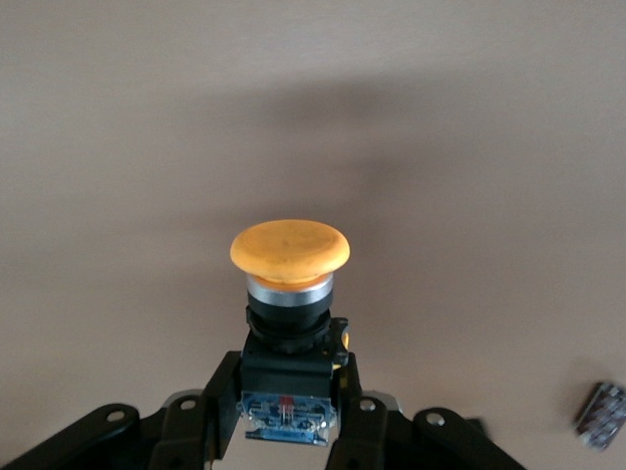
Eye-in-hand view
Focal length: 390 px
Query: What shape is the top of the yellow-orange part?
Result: Round, like a mushroom cap
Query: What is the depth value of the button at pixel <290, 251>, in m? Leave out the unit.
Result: 0.127
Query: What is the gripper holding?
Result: A yellow-orange push button
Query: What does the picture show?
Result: A black gripper holds a push button with a yellow-orange mushroom-shaped cap and a clear bluish base above a plain pale surface, with another small object at the right edge.
